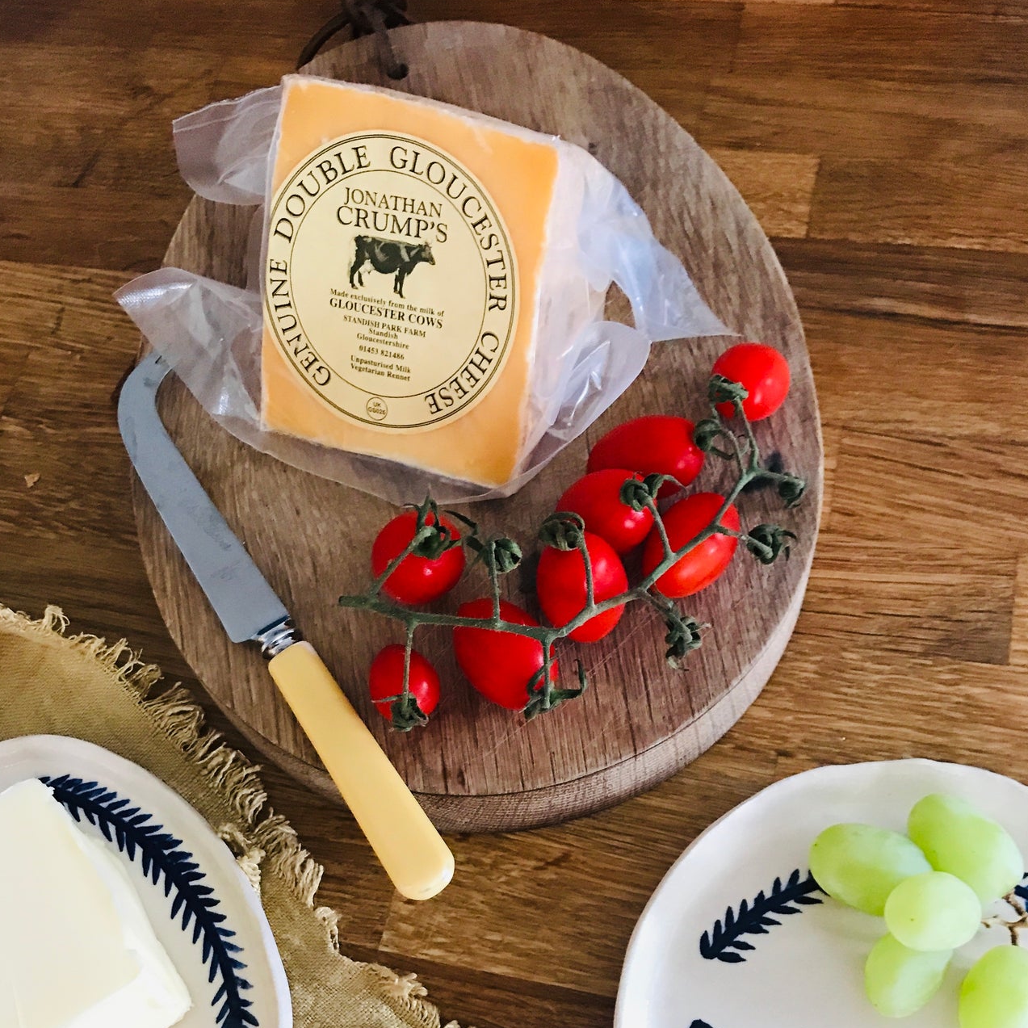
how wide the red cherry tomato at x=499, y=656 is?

roughly 2.7 centimetres

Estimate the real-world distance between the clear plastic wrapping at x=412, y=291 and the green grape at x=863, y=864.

roughly 22.9 centimetres

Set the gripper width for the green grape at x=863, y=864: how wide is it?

roughly 2.6 centimetres

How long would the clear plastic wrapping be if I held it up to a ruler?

roughly 19.2 centimetres

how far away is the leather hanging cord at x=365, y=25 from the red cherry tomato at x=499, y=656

roughly 26.4 centimetres

